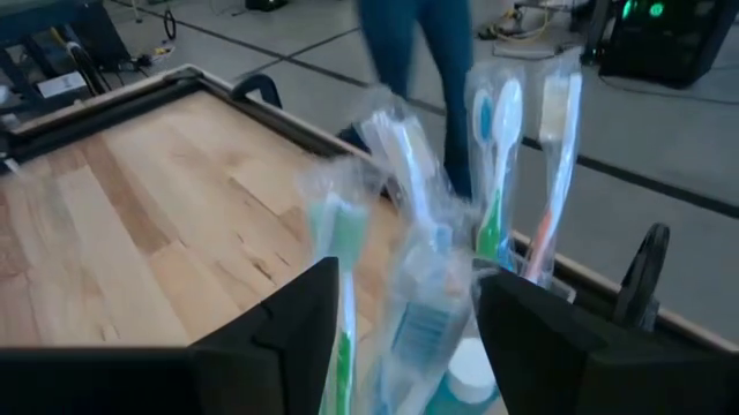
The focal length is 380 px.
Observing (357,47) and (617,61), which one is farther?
(357,47)

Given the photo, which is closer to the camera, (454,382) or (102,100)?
(454,382)

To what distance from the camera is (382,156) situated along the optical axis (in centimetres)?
19.0

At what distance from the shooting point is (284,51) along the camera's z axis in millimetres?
3300

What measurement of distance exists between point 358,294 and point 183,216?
0.786ft

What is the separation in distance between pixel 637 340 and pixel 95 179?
620 mm

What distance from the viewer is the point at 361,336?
0.950 ft

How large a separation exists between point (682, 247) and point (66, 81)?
13.035ft

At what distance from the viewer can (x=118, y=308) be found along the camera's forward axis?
33.8cm

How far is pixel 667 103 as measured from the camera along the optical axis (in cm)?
201.3

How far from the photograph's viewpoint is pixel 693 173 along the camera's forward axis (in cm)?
157.8

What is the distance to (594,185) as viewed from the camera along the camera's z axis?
1.590 metres

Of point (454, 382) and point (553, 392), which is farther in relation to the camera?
point (454, 382)

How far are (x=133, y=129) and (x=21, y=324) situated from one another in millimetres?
368

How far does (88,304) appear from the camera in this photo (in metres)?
0.345

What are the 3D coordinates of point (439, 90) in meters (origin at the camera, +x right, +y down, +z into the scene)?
(0.457, -0.775, 2.452)

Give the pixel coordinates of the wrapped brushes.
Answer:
[425,213]

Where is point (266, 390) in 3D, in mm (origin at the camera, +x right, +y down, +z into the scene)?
(-15, 26, 53)
